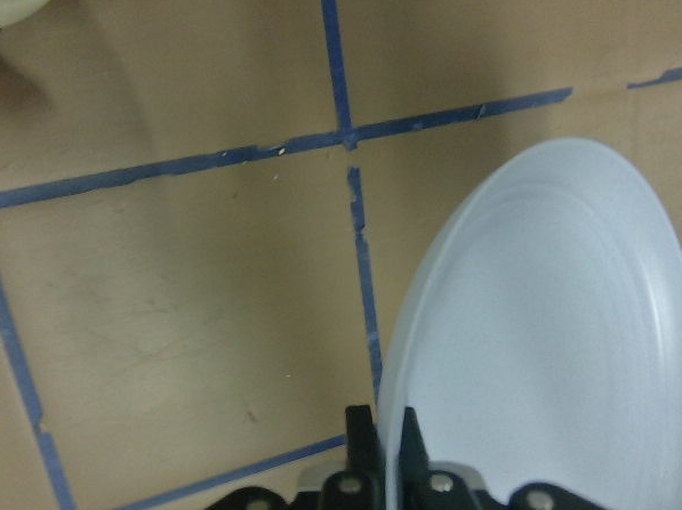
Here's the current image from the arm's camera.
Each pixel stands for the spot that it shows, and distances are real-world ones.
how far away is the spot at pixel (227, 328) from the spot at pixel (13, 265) 5.6 in.
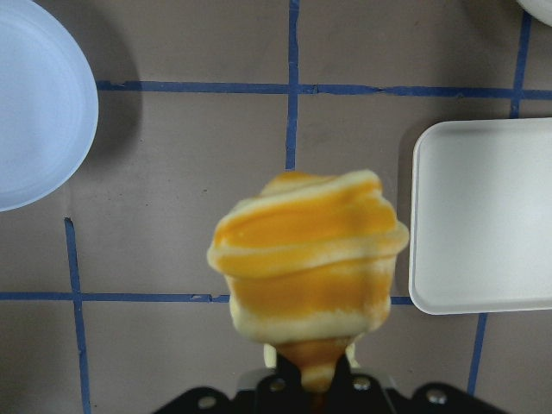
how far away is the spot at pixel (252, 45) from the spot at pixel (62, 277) 13.4 in.
